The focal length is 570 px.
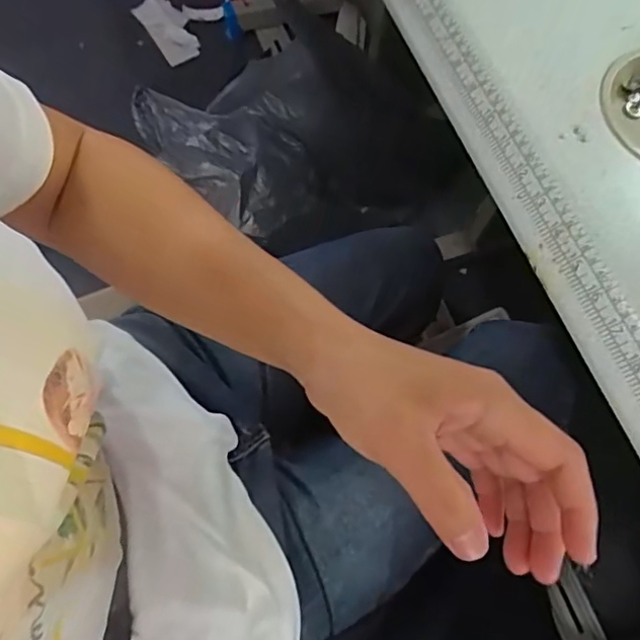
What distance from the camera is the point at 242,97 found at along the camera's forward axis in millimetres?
1116

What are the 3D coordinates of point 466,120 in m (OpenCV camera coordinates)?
(0.111, -0.151, 0.422)

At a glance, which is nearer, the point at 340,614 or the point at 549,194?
the point at 549,194

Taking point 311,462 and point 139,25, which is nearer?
point 311,462

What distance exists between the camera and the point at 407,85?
0.897m

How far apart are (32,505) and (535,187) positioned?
35.0 cm

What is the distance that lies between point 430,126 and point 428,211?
0.594ft

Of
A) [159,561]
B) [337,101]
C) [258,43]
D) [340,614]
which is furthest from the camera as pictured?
[258,43]

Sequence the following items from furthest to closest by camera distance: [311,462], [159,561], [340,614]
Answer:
1. [311,462]
2. [340,614]
3. [159,561]

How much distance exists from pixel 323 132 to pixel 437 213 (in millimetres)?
262

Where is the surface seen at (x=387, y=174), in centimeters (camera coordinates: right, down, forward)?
(12.7, -27.3, 105.5)

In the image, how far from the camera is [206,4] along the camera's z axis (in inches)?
55.87

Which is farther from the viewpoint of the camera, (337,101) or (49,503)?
(337,101)

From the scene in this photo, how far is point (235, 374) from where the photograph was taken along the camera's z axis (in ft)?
1.821

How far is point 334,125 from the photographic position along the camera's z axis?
1014 mm

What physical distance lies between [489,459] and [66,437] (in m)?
0.188

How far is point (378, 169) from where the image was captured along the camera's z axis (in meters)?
1.053

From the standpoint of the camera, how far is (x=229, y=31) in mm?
1418

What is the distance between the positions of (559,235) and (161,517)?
315mm

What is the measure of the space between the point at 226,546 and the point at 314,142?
2.706ft

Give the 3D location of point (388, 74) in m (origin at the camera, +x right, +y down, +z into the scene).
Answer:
(0.110, -0.391, 0.892)

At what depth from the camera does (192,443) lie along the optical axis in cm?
39.9

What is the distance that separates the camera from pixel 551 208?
1.259ft
